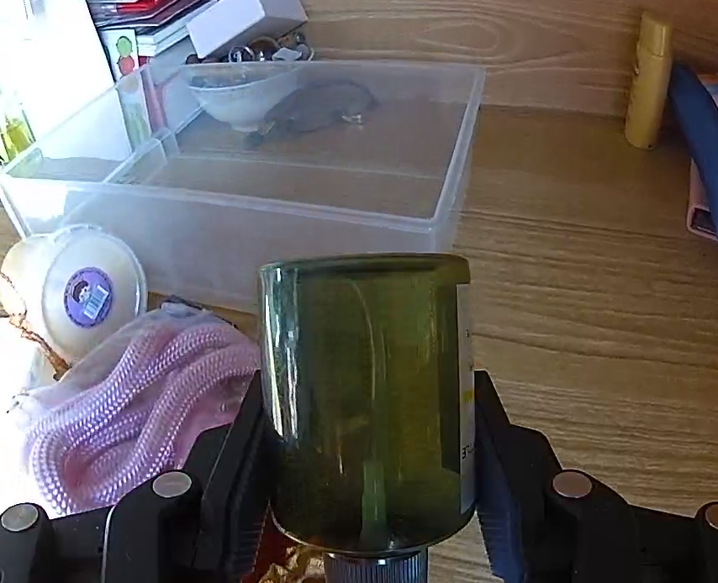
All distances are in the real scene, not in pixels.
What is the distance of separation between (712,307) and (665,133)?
200mm

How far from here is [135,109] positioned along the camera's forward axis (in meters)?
0.348

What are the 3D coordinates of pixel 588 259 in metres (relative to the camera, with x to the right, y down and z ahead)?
(0.126, -0.017, 0.266)

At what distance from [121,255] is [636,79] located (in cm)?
35.6

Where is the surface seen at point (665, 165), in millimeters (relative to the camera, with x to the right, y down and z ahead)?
(226, -90, 326)

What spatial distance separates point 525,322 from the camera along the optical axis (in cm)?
24.0

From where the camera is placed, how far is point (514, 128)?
0.379 meters

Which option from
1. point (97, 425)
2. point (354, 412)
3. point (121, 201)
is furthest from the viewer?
point (121, 201)

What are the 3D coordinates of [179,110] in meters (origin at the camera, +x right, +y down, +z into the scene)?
(-0.144, -0.143, 0.380)

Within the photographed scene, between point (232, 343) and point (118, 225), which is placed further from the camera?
point (118, 225)

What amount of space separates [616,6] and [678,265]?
214 mm

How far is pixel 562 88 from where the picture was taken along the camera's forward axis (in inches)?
14.98

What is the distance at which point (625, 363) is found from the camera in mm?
215

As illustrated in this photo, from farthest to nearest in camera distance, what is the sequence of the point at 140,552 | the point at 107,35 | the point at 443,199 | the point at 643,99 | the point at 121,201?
1. the point at 107,35
2. the point at 643,99
3. the point at 121,201
4. the point at 443,199
5. the point at 140,552

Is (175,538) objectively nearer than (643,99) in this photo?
Yes

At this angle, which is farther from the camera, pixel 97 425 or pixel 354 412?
pixel 97 425

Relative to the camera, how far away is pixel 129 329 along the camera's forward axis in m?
0.193

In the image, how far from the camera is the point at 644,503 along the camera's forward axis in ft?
0.546

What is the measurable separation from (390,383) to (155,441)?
11.8cm

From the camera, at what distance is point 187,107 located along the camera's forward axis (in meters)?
0.377

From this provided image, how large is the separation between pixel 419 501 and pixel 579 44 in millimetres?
390

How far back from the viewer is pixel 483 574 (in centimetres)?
15.9

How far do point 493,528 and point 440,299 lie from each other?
0.040 m
